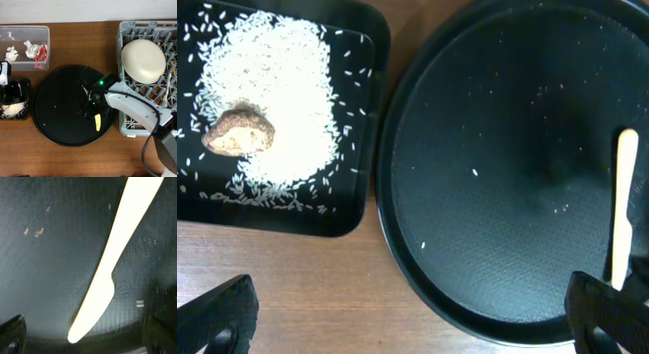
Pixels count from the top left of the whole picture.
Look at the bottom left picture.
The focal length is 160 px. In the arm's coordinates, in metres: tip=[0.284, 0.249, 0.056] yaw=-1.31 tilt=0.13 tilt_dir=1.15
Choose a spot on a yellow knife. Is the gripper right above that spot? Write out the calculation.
Yellow knife: pixel (116, 251)
Spot straight below the gripper: (92, 279)
Offset right in the image ~ 0.021 m
Offset up in the image ~ 0.029 m
Image right, in the arm's axes = (cos(yaw), sin(yaw)) = (cos(-1.31), sin(-1.31)) = (0.258, -0.966)
Image up, in the arm's axes = (-sin(yaw), cos(yaw)) = (0.966, 0.258)
Move = offset right * image right + offset up * image up = 0.021 * (0.258, -0.966) + 0.029 * (0.966, 0.258) = (0.033, -0.013) m
Target = tip + move = (0.284, 0.249) + (0.033, -0.013) = (0.317, 0.236) m
Distance to move = sqrt(0.033**2 + (-0.013)**2) = 0.035 m
Lined up (within 0.02 m)? 0.035 >= 0.02, so no
